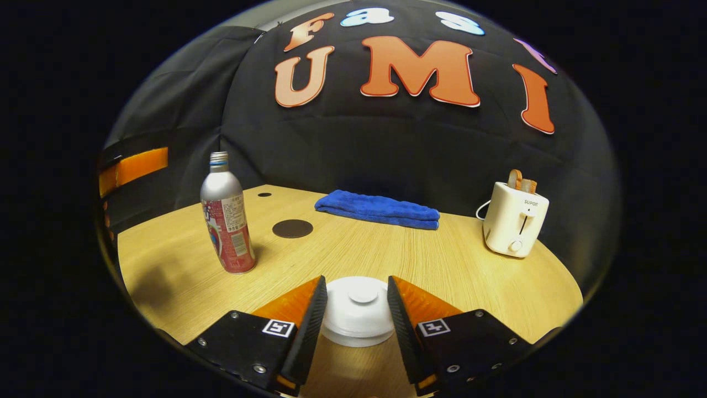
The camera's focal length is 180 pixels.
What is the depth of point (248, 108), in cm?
65.6
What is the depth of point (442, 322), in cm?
6.3
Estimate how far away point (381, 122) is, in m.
0.523
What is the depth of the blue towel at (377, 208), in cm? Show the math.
True size ≈ 37.8 cm
Edges: (318, 200), (439, 218)
Size in the image = √((439 − 318)² + (218 − 200)²) = 122 px
Distance = focal length × true size ÷ size in the image = 180 × 37.8 ÷ 122 = 55.8 cm
